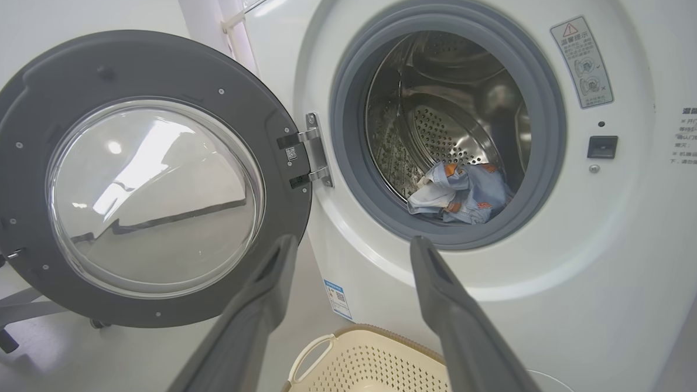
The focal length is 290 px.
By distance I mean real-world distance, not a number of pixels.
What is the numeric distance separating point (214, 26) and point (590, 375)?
6.363ft

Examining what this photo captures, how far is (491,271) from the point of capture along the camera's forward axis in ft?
1.295

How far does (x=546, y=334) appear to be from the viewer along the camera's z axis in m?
0.354

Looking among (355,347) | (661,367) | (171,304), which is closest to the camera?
(661,367)

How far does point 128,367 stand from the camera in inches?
28.35

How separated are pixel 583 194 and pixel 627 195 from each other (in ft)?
0.112

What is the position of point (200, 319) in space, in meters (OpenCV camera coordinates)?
(-0.249, 0.207, 0.475)

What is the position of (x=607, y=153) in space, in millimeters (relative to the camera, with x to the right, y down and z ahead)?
(235, -38, 257)

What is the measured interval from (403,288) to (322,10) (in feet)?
1.456

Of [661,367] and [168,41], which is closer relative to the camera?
[661,367]

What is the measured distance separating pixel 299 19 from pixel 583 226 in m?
0.432

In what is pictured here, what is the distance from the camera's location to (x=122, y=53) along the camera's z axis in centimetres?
34.6

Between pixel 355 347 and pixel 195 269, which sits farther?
pixel 355 347

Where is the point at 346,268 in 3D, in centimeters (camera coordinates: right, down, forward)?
(-0.4, 14.7, 59.0)

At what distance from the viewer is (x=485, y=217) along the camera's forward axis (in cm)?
40.4

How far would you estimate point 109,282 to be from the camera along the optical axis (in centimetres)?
40.5

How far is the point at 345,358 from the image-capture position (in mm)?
515

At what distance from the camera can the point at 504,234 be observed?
1.173 feet

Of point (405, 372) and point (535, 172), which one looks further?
point (405, 372)

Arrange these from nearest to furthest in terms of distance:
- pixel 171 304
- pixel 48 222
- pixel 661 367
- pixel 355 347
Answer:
1. pixel 661 367
2. pixel 48 222
3. pixel 171 304
4. pixel 355 347

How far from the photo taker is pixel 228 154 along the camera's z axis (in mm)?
410

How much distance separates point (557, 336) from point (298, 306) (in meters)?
0.599

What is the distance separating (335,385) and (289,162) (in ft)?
1.304
